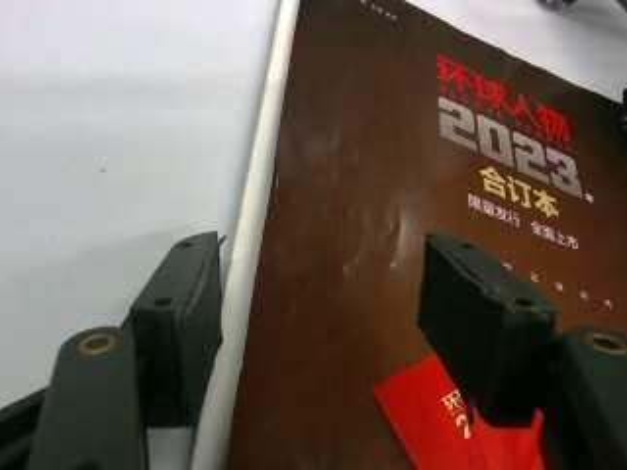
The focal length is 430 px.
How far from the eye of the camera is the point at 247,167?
13.1 cm

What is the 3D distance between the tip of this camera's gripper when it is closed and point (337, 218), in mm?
23

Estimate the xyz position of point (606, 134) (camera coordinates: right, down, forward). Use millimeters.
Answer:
(154, -53, 232)

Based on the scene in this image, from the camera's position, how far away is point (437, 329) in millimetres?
93

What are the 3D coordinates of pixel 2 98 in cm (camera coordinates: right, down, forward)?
(-8.2, -3.6, 10.7)

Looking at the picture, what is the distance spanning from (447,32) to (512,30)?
0.065 meters

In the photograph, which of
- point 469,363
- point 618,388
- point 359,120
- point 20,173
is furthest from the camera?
point 359,120

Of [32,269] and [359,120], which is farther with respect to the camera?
[359,120]

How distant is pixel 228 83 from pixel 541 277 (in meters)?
0.132

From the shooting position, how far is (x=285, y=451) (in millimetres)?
98

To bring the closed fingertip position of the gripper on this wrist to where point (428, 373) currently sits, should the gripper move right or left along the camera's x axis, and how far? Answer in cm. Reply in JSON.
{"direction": "right", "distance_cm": 3.0}

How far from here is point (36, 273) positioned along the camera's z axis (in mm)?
94

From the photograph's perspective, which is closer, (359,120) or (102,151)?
(102,151)

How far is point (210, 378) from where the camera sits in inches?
3.79

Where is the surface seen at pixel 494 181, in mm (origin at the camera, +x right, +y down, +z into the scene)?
(72, -21, 173)

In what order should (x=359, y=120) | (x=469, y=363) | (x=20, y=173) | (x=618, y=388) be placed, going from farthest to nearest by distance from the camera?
(x=359, y=120) → (x=20, y=173) → (x=469, y=363) → (x=618, y=388)

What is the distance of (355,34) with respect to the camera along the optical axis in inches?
6.89

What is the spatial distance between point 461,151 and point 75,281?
0.471ft

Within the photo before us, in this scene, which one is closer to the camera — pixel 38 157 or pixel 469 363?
pixel 469 363

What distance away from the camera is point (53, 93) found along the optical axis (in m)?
0.114

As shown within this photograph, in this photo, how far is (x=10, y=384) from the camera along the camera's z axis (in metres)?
0.083

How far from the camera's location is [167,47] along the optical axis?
5.39 inches

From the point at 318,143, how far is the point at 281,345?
6.8 centimetres

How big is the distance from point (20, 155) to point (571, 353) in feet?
0.408

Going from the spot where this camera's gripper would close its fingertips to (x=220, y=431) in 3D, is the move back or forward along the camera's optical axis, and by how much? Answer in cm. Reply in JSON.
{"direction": "back", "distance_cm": 1.8}

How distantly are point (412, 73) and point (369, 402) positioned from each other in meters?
0.134

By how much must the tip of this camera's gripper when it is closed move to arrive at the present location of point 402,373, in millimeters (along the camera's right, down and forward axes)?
(22, 31, 5)
